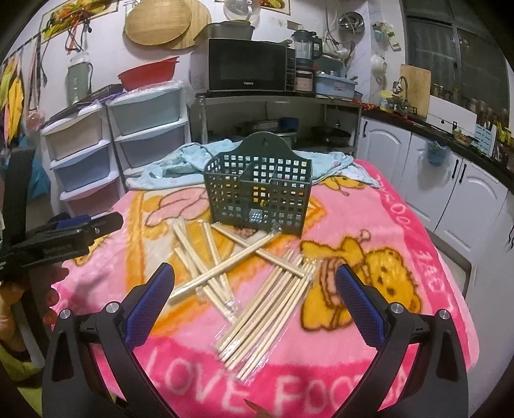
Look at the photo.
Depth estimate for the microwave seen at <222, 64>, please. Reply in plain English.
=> From the lens, the microwave seen at <222, 64> is about 65.7 centimetres away.
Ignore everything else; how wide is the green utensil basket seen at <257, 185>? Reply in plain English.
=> To fit around the green utensil basket seen at <257, 185>, the fingers should spread 17.3 centimetres.
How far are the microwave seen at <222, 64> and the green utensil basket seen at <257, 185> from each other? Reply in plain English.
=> From the microwave seen at <222, 64> to the green utensil basket seen at <257, 185> it is 69.1 centimetres.
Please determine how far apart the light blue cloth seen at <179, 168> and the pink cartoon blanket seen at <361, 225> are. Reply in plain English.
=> In the real scene, the light blue cloth seen at <179, 168> and the pink cartoon blanket seen at <361, 225> are separated by 49.9 centimetres, point to point.
